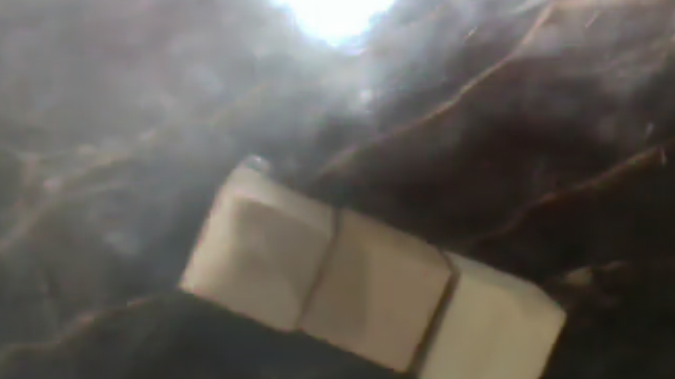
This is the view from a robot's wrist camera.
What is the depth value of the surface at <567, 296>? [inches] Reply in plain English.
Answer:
The camera is 10.4 inches from the surface at <567, 296>.
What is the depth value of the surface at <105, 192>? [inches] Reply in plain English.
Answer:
The camera is 10.2 inches from the surface at <105, 192>.
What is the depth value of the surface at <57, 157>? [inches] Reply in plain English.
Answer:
The camera is 10.1 inches from the surface at <57, 157>.
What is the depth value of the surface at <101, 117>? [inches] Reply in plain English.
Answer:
The camera is 10.1 inches from the surface at <101, 117>.
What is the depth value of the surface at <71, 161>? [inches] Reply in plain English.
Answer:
The camera is 10.1 inches from the surface at <71, 161>.
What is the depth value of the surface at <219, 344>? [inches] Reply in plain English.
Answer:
The camera is 10.5 inches from the surface at <219, 344>.
